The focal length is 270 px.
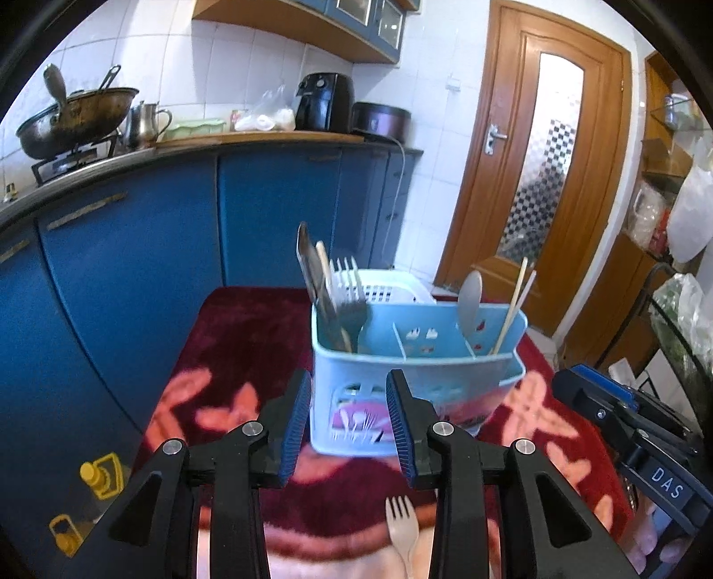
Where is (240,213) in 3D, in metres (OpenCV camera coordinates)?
(-0.255, -0.213, 0.574)

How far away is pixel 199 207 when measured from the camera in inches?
18.58

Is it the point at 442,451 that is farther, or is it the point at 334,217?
the point at 334,217

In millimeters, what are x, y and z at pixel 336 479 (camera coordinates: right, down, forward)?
(-13, 158, 214)

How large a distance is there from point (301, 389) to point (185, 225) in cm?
50.5

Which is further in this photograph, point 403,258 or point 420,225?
point 403,258

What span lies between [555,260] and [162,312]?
173.3 centimetres

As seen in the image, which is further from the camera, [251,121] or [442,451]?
[251,121]

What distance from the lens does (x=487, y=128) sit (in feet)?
3.587

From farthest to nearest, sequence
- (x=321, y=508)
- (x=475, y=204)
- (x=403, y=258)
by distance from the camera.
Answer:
(x=403, y=258), (x=475, y=204), (x=321, y=508)

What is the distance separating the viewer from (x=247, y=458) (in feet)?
0.212

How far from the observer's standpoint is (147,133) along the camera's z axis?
525 millimetres

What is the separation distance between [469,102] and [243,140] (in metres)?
1.283

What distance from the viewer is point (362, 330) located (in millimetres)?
228

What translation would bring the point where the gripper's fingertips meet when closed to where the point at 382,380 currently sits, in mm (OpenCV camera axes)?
(21, 15, 46)

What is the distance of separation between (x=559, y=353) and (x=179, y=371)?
1.737 meters

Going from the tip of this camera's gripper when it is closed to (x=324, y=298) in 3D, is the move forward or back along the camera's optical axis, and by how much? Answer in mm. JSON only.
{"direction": "forward", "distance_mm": 62}

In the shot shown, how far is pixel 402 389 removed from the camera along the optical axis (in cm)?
10.0

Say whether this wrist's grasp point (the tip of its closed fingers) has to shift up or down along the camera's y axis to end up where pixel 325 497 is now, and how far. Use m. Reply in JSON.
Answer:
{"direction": "down", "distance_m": 0.132}

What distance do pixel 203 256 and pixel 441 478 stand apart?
606mm

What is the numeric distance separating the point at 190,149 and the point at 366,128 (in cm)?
104.8

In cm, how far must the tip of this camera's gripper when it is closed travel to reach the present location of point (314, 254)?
9.5

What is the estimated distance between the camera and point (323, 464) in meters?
0.228

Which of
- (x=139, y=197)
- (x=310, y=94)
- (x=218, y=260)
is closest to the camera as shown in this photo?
(x=139, y=197)

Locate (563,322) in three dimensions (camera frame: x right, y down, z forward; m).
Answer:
(1.291, 0.104, 1.311)

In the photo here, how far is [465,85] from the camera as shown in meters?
1.026

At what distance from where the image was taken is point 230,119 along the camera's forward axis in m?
0.841
